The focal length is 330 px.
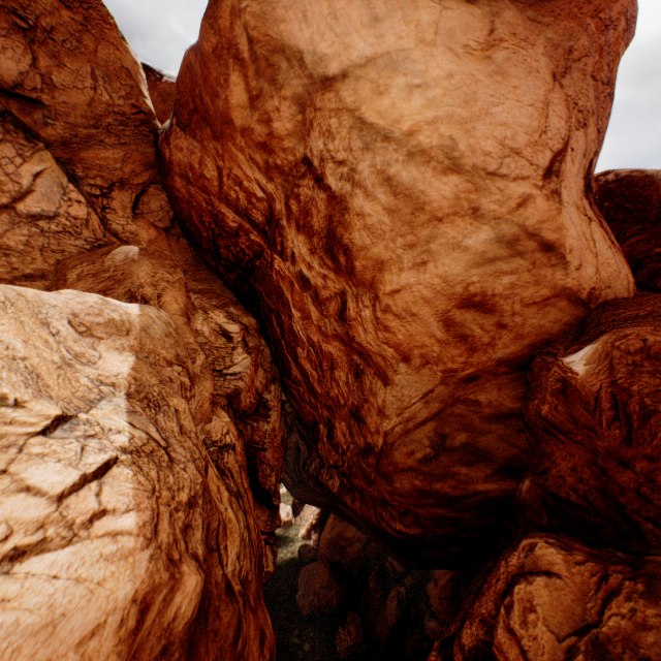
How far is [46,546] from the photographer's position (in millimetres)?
3998

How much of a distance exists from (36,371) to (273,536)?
510 inches

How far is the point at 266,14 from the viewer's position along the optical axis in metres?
9.65

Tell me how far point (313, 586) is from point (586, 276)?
2657 cm

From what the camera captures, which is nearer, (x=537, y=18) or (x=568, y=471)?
(x=568, y=471)

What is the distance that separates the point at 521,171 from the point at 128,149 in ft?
57.3

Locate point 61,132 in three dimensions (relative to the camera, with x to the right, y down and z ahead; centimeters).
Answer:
(-1128, -829, 1386)

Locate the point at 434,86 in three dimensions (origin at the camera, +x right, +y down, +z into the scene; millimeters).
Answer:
(2866, -6744, 9125)

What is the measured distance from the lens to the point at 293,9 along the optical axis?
9.59 meters

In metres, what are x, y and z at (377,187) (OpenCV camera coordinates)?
(1.34, -4.08, 9.43)

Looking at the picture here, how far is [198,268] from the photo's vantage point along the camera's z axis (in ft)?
59.5

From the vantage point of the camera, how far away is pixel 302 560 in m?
29.2

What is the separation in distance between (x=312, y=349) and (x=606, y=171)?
24.3 metres

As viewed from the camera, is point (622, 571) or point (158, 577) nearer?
point (158, 577)

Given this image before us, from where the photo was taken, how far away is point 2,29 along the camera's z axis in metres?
13.3

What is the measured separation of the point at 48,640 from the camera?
3590 mm

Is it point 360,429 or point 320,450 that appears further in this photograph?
point 320,450

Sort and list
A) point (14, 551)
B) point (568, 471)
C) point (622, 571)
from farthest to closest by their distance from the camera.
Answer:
1. point (568, 471)
2. point (622, 571)
3. point (14, 551)

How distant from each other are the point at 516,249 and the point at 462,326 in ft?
9.31

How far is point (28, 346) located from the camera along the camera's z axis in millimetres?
5957

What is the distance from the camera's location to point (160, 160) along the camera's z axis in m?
16.7

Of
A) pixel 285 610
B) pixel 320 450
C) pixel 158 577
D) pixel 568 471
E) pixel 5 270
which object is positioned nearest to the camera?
pixel 158 577

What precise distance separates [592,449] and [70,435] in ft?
40.1
